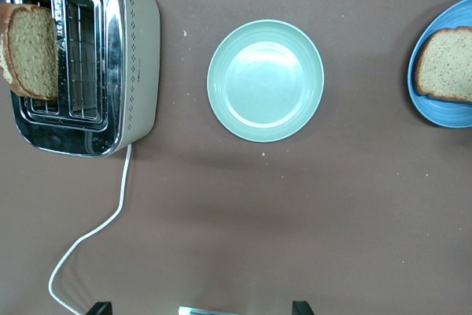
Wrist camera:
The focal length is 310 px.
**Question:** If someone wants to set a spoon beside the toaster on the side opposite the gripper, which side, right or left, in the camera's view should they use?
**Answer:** left

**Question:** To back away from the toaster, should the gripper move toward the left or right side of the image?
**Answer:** right

